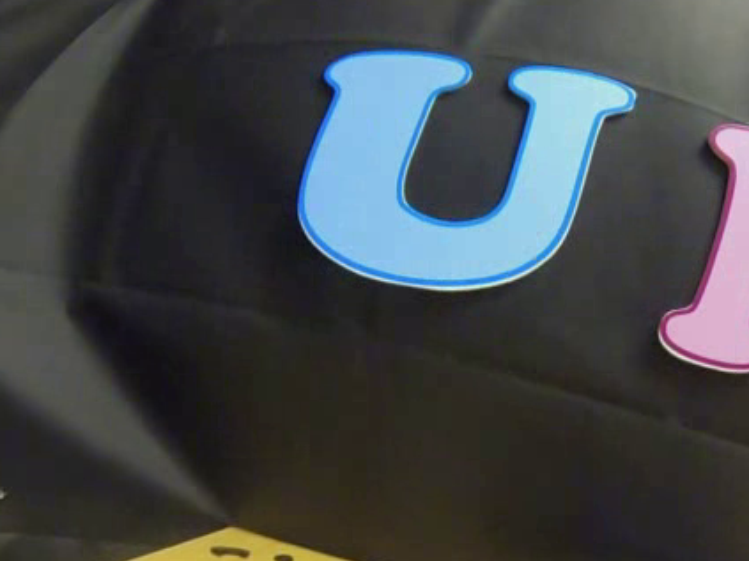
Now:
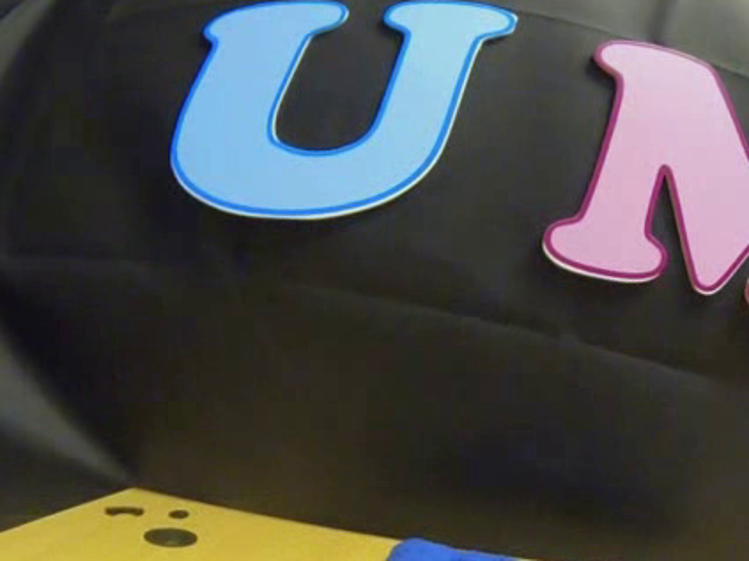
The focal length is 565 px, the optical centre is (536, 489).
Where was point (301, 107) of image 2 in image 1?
[429, 170]
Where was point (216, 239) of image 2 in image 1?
[343, 299]
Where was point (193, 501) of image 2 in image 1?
[296, 546]
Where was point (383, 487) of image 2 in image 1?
[485, 548]
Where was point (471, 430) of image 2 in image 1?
[579, 500]
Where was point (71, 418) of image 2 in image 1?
[174, 453]
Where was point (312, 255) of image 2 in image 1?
[437, 323]
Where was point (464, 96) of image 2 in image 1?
[588, 175]
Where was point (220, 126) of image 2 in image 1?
[348, 182]
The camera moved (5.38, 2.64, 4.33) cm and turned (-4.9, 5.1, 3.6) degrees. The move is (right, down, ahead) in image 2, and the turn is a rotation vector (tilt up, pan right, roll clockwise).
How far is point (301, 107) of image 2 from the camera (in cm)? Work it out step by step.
Match in image 1: (429, 170)
Lens distortion: too large to triangulate
Depth by eye ≈ 39.4 cm
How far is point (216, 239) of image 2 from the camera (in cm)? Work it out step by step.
Match in image 1: (343, 299)
Lens distortion: too large to triangulate
Depth by eye ≈ 44.5 cm
